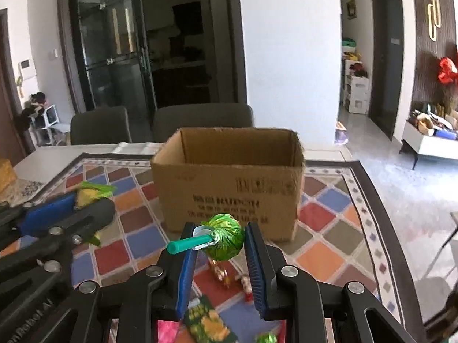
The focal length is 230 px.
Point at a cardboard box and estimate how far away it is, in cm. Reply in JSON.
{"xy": [247, 174], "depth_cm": 30.7}
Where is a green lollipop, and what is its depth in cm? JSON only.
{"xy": [222, 242], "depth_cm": 10.8}
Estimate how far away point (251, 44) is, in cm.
119.2
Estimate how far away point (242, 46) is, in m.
1.21
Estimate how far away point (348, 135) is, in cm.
238.5
